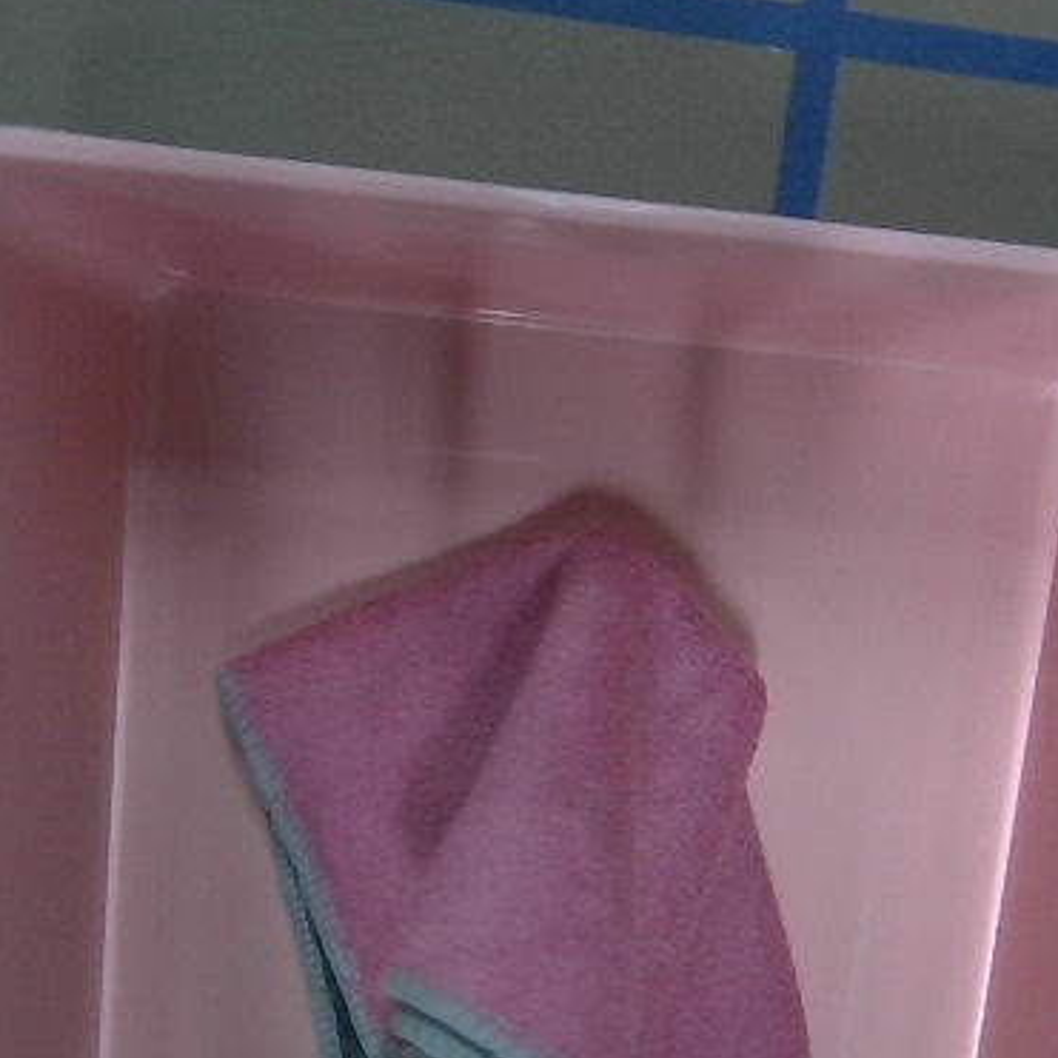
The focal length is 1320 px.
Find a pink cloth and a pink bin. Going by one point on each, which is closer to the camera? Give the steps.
Pink cloth: pixel (497, 754), depth: about 28.1 cm
Pink bin: pixel (1042, 517), depth: about 32.1 cm
Comparison: 28.1 < 32.1
Answer: pink cloth
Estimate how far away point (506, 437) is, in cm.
31.0
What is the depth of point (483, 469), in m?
0.311
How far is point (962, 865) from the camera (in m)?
0.335
